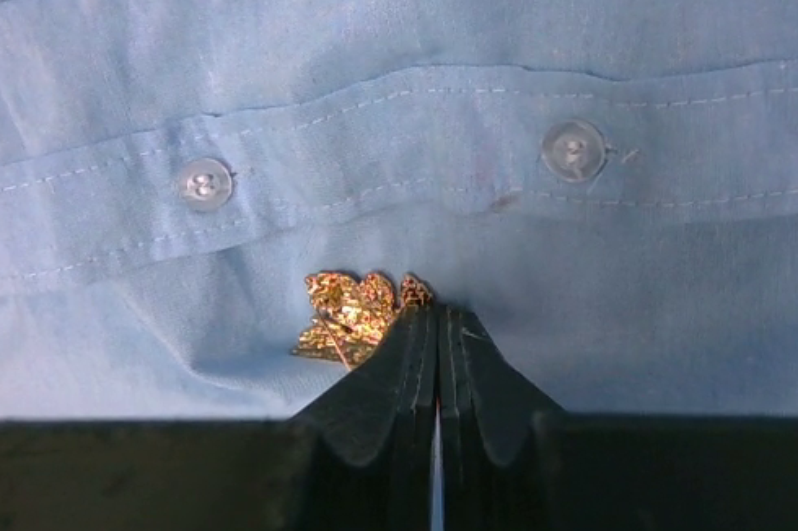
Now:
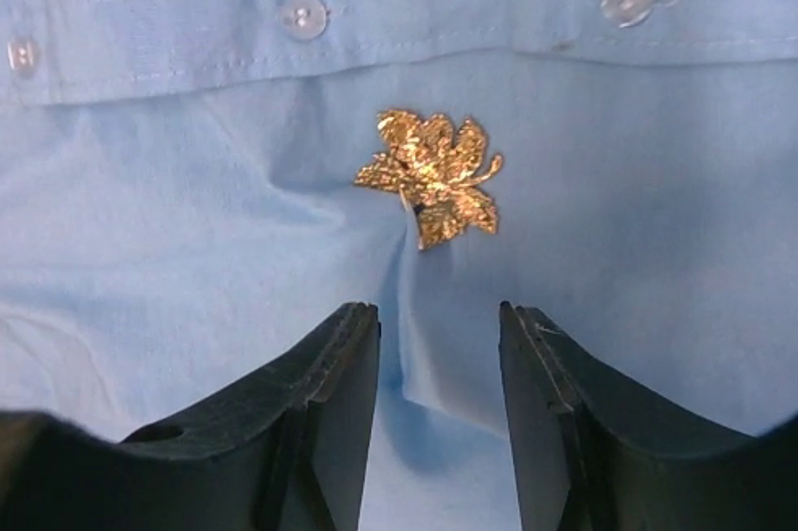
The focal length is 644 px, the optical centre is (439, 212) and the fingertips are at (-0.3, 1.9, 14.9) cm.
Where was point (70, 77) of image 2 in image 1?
out of view
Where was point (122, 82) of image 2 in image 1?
[12, 281]
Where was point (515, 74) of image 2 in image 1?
[456, 229]
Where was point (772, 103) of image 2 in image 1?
[779, 263]
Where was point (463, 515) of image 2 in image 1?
out of view
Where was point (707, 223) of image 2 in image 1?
[716, 393]
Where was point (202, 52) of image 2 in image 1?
[89, 243]
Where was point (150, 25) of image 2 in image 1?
[27, 219]
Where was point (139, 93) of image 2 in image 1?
[30, 292]
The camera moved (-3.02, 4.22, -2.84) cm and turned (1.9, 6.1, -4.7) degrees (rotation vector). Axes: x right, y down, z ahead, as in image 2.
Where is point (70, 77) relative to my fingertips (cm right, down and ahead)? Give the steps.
Same point in image 1: out of view, so can't triangulate
Depth ≈ 16.3 cm
Right of the camera ≈ -9.5 cm
Down from the camera ≈ -3.5 cm
Offset = (right, down, depth) - fingertips = (-9.5, -3.5, 16.3) - (-0.3, 1.9, 14.9) = (-9.2, -5.4, 1.4) cm
Is that point where the fingertips would close? no
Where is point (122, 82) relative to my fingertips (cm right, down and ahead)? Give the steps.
Same point in image 1: (12, 281)
Lens distortion: small
With the camera's turn undone = (12, 281) rotated by (-1.9, -6.1, 4.7) degrees = (-102, 268)
Parallax in x = -102 - 122 = -224 px
Pixels from centre = -102 - 439 = -541 px
Depth = (focal length × move right - pixels from centre × move ahead) / parallax = (644 × (-3.02) - (-541) × (-2.84)) / (-224) = (-1944.88 - 1536.44) / (-224) = -3481.32 / (-224) = 15.5 cm
Right of the camera = (x - centre x) × depth / focal length = (122 - 439) × 15.5 / 644 = -7.6 cm
Down from the camera = (y - centre y) × depth / focal length = (82 - 212) × 15.5 / 644 = -3.1 cm
Offset = (right, down, depth) - fingertips = (-7.6, -3.1, 15.5) - (-0.3, 1.9, 14.9) = (-7.3, -5.0, 0.6) cm
Is that point where the fingertips would close? no
